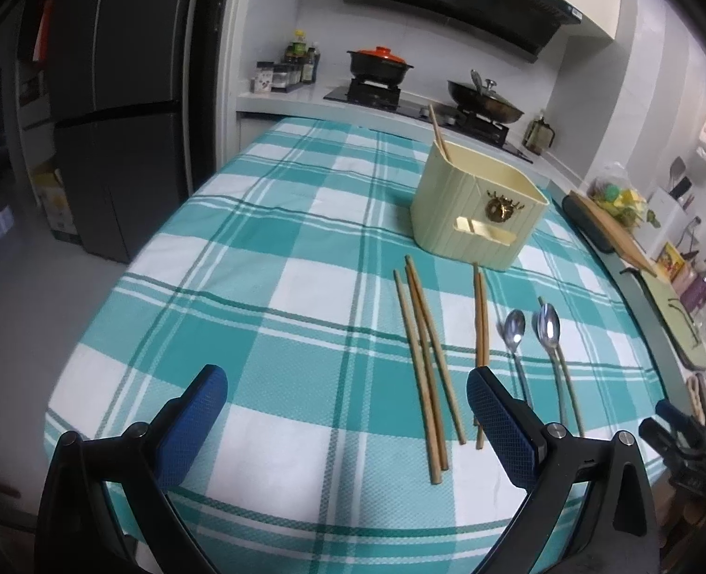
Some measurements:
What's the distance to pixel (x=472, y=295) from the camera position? 34 cm
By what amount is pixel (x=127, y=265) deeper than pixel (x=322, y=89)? 20 cm
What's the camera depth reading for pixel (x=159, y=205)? 88 cm
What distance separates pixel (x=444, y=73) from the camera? 101 cm
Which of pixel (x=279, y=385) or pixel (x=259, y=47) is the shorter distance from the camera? pixel (x=279, y=385)
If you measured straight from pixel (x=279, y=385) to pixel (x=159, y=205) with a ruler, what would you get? 102 cm
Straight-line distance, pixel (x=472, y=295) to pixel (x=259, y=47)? 97 cm
